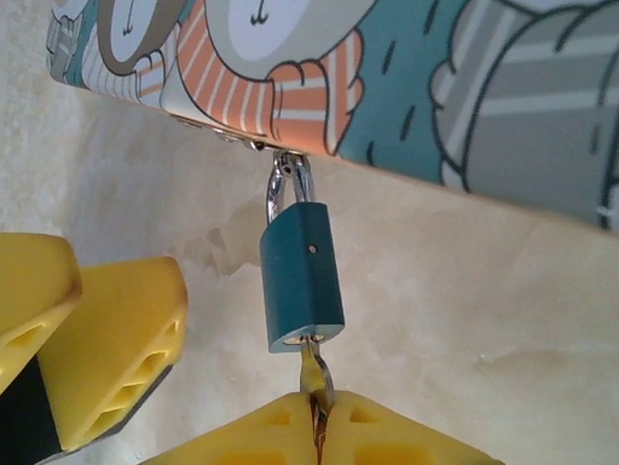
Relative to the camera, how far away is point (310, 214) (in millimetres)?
92

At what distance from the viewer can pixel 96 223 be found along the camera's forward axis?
0.297 meters

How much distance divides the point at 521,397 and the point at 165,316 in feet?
0.310

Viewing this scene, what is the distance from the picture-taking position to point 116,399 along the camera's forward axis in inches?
5.75

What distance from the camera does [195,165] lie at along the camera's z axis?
21.7 centimetres

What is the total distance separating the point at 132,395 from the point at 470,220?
11.5 cm

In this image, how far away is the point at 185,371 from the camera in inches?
8.19

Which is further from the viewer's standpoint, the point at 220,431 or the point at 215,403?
the point at 215,403

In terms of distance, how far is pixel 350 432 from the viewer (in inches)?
2.89

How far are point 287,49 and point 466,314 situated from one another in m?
0.083

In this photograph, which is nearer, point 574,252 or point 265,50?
point 265,50

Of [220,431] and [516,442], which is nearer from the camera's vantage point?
[220,431]

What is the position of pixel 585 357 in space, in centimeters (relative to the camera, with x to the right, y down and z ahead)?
(5.8, 2.6, 9.8)

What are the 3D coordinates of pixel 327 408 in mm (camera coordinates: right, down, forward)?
(3, 31, 83)

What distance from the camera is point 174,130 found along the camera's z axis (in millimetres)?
234

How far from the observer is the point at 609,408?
95mm

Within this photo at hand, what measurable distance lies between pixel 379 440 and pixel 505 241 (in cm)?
6.2

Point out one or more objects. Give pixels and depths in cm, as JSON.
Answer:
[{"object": "silvery key", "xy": [316, 371], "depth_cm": 8.9}, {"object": "padlock", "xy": [302, 275], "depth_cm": 8.8}]
